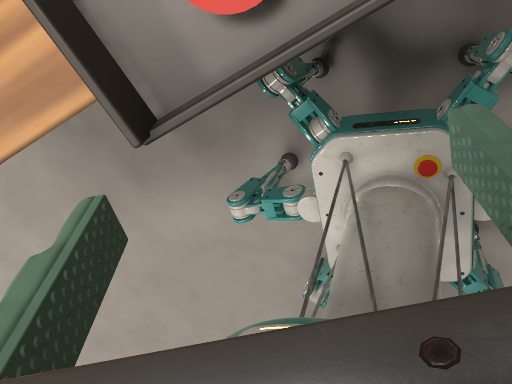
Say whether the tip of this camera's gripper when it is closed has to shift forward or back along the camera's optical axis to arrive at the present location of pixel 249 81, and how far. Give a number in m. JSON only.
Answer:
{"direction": "forward", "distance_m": 0.055}

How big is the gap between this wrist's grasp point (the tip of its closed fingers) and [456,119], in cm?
5.7

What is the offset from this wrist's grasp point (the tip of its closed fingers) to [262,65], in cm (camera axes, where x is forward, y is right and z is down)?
(5.1, -0.3, -5.1)

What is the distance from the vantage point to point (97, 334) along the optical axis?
6.580ft

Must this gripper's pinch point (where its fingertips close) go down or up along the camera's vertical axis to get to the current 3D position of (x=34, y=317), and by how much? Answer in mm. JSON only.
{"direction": "down", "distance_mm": 33}

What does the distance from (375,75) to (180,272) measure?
3.121 ft

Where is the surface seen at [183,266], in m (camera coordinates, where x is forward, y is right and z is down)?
(1.609, -0.250, 0.257)

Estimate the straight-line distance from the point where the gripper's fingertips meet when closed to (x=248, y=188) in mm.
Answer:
950

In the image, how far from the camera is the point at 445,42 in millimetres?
987

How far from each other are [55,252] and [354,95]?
1.05 metres

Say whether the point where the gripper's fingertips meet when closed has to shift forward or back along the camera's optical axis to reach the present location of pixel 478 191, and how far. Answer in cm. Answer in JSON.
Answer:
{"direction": "back", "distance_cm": 2.5}

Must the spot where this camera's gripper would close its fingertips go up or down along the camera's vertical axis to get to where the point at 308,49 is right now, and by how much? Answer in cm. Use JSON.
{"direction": "up", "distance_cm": 5.6}

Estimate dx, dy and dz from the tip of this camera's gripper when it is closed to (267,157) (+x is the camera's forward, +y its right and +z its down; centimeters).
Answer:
(111.8, 2.5, -9.0)

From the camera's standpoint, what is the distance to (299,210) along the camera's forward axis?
39.79 inches

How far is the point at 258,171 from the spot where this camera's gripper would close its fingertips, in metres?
1.15

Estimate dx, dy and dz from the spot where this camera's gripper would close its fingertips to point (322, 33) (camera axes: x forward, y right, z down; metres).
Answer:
(0.041, 0.022, -0.062)

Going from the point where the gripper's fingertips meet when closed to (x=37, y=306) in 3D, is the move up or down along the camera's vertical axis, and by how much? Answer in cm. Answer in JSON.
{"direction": "down", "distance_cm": 3.1}

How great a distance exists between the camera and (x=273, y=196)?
103.7 centimetres

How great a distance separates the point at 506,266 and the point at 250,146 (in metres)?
0.75

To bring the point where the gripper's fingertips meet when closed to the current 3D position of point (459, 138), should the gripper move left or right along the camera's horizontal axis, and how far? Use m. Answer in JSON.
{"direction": "right", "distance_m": 0.052}
